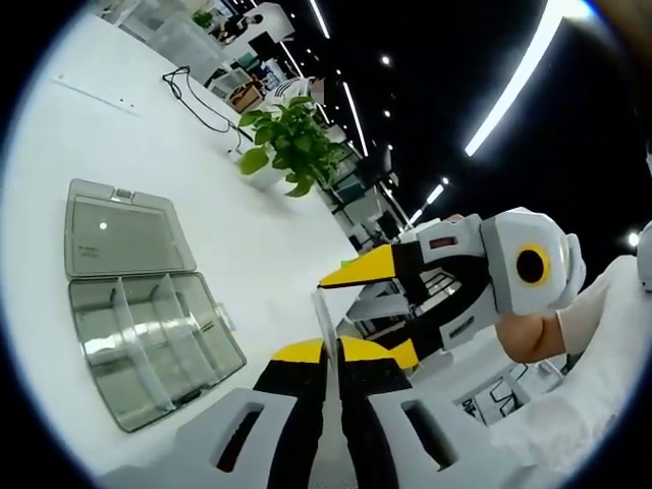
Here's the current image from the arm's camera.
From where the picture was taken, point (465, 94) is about 197.4 cm away.
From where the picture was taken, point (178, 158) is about 33.0 cm away.
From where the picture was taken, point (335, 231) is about 146.9 cm away.
